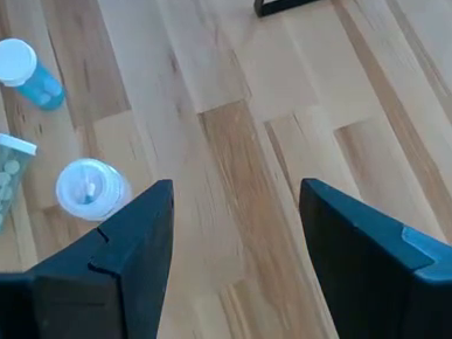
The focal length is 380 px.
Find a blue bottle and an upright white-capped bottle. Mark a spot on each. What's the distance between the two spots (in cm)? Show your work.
Blue bottle: pixel (26, 75), depth ≈ 22.1 cm
Upright white-capped bottle: pixel (89, 186), depth ≈ 20.3 cm
Gap in the image plane ≈ 7.6 cm
Depth gap = 22.1 - 20.3 = 1.8 cm
Straight-line distance = sqrt(gap in the image plane^2 + depth gap^2) = sqrt(7.6^2 + 1.8^2) = 7.8 cm
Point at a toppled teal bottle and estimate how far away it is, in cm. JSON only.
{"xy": [1, 181], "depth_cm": 25.1}
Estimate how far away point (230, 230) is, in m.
0.26
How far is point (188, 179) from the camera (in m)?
0.27
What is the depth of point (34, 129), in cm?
27.2
